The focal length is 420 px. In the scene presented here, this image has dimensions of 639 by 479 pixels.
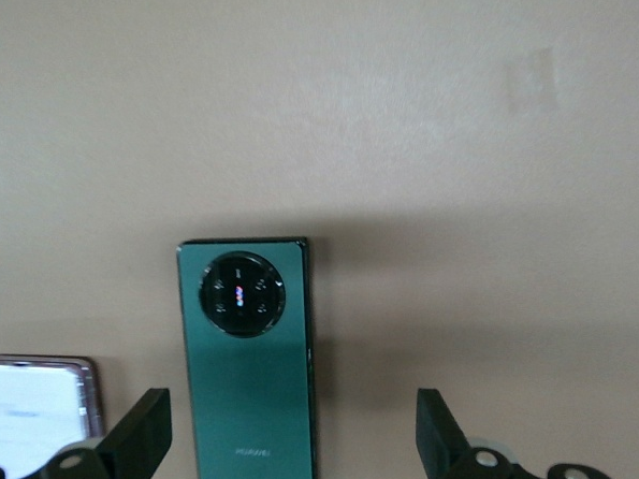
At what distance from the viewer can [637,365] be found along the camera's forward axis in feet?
0.712

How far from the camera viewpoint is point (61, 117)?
0.229 metres

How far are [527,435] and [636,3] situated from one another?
22.4 cm

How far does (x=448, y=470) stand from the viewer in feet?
0.344

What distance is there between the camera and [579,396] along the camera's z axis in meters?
0.222

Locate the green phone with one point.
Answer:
(255, 359)

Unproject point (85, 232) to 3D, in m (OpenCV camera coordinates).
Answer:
(-0.135, -0.004, 0.238)

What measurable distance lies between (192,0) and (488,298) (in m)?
0.218

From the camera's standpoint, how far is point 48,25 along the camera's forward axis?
8.73 inches

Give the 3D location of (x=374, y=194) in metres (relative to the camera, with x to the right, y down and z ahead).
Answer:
(0.029, -0.023, 0.218)

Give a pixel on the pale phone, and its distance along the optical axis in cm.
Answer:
(32, 414), 24.1 cm

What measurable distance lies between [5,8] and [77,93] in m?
0.057

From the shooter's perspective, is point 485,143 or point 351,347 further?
point 351,347

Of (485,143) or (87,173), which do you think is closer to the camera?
(485,143)

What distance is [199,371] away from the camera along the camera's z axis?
231mm

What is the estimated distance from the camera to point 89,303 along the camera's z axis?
24.5 centimetres

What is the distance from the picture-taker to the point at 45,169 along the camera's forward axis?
9.23 inches

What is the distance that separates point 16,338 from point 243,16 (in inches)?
9.15
